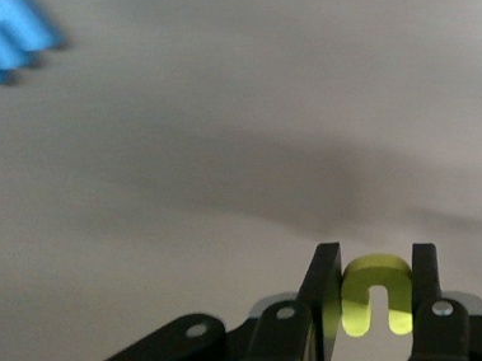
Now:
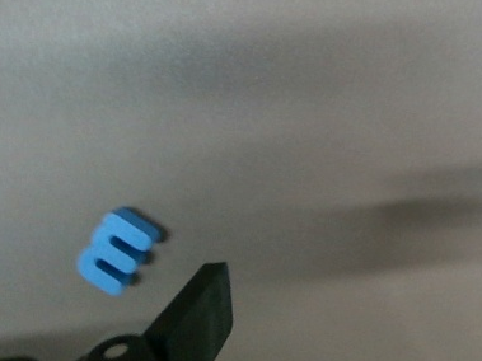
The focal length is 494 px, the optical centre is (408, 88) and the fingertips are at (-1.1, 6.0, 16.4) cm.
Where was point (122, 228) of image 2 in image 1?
[14, 16]
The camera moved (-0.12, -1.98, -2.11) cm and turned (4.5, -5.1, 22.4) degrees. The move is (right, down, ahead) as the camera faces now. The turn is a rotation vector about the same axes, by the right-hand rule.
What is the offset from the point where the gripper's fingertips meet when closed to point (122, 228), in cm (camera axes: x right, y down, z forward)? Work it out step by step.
Match in image 1: (14, 16)
Lens distortion: small
With the camera's turn undone = (14, 16) rotated by (-4.5, 5.1, -22.4) degrees = (89, 195)
Shift in x = 89 − 122 = -33 px
Pixels from centre = 89 − 408 = -319 px
Depth = (focal length × move right − pixels from centre × move ahead) ÷ shift = (494 × (-0.12) − (-319) × (-2.11)) ÷ (-33) = (-59.28 − 673.09) ÷ (-33) = -732.37 ÷ (-33) = 22.2 cm
Right of the camera ≈ -13.0 cm
Down from the camera ≈ 6.4 cm
From the fingertips = (right, down, depth) − fingertips = (-13.0, 6.4, 22.2) − (-1.1, 6.0, 16.4) = (-11.9, 0.4, 5.8) cm
Would closing now pinch that exact spot? no
